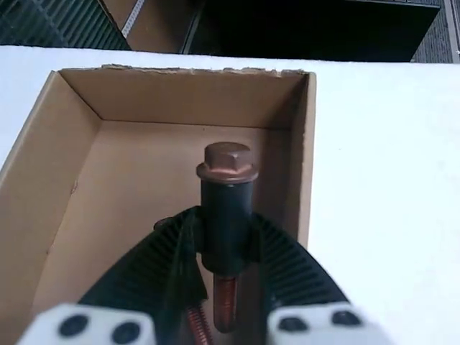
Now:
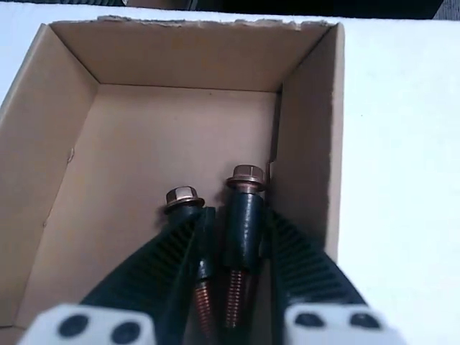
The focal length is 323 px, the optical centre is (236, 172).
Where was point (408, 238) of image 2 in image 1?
[394, 273]
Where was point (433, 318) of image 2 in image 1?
out of view
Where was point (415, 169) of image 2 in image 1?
[399, 211]
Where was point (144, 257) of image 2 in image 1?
on the gripper
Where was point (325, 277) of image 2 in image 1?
on the gripper
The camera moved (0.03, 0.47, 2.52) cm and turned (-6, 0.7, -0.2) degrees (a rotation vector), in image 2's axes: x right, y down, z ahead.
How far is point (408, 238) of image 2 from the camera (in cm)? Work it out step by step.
Match in image 1: (394, 273)
Lens distortion: small
Corrected for the turn = (394, 273) rotated by (6, -0.7, 0.2) degrees = (385, 237)
Disparity in x = 385 − 408 = -23 px
Pixels from centre = 385 − 236 = 149 px
Depth = (focal length × move right − pixels from centre × move ahead) / disparity = (323 × 0.03 − 149 × 2.52) / (-23) = (9.69 − 375.48) / (-23) = -365.79 / (-23) = 15.9 cm
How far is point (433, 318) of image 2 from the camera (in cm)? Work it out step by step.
Match in image 1: out of view, so can't triangulate
Estimated depth ≈ 14.5 cm
